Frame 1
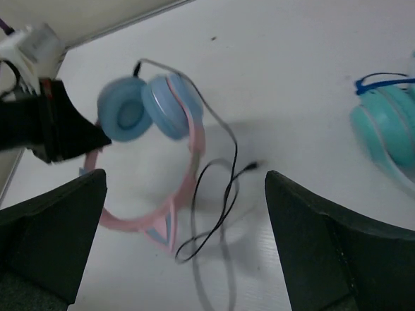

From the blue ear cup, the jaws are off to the right as seen in the photo.
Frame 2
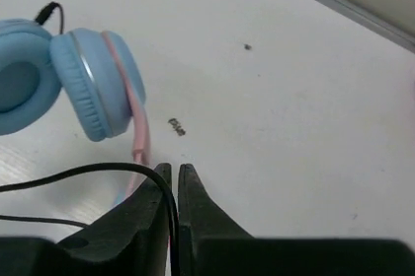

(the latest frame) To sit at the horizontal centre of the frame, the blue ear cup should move right.
